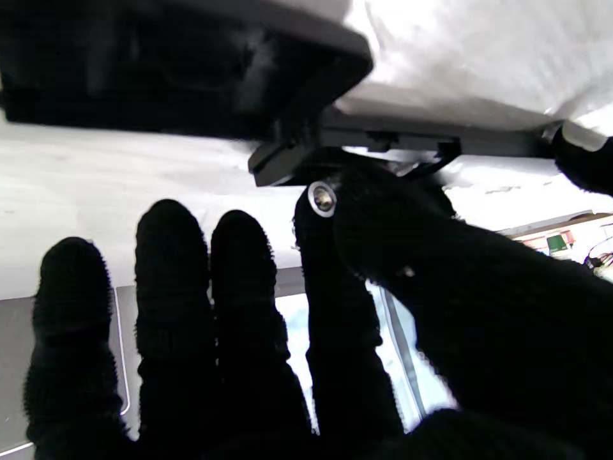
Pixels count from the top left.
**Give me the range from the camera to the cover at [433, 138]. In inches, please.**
Approximately 4.2 inches.

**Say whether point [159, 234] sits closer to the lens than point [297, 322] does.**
Yes.

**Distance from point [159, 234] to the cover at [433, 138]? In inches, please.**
Around 3.3 inches, point to point.

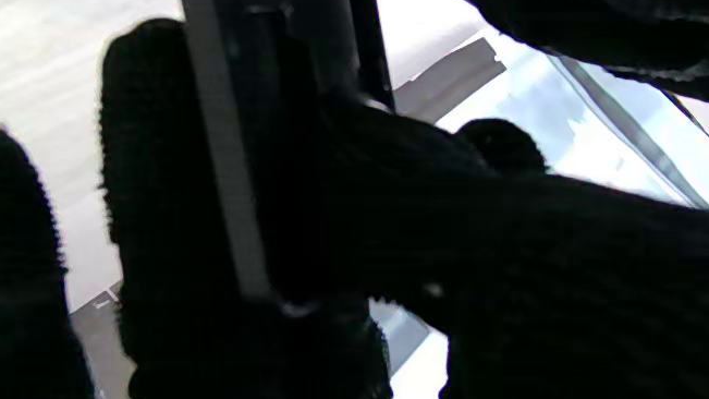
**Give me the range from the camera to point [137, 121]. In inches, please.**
Approximately 3.1 inches.

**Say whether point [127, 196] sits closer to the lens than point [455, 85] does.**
Yes.

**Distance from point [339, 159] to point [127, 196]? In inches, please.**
Around 1.1 inches, point to point.

